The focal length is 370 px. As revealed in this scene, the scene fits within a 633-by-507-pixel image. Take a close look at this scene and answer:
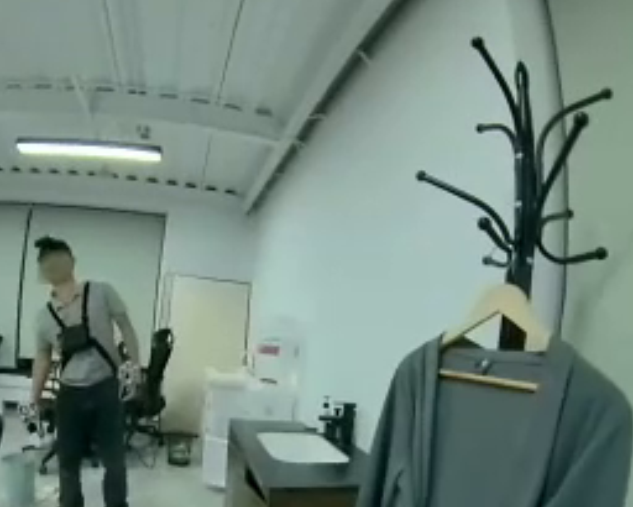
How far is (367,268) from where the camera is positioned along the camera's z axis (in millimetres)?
1673

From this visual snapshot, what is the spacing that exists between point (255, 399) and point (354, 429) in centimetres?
91.4

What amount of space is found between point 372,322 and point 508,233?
3.043 ft

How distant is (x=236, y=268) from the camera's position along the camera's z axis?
4.60 metres

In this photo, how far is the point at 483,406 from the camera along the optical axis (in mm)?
526

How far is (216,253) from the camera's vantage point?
179.62 inches

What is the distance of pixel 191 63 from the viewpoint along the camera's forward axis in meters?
2.47

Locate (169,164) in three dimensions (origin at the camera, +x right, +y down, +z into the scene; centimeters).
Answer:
(-156.4, -101.8, 404.7)

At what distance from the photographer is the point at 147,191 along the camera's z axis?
444.6 centimetres

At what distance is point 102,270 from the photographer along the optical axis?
4.12 m

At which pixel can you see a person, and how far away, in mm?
(82,377), 1640 mm

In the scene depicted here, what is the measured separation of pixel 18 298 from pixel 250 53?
3.73 metres

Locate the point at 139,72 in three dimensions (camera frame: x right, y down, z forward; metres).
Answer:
(-1.193, -1.324, 2.530)

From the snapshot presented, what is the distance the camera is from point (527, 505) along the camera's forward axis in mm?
379

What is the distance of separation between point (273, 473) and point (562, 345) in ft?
2.89

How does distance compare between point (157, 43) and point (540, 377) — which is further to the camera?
point (157, 43)

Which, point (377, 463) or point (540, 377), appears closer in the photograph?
point (540, 377)

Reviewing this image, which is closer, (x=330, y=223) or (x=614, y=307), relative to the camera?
(x=614, y=307)
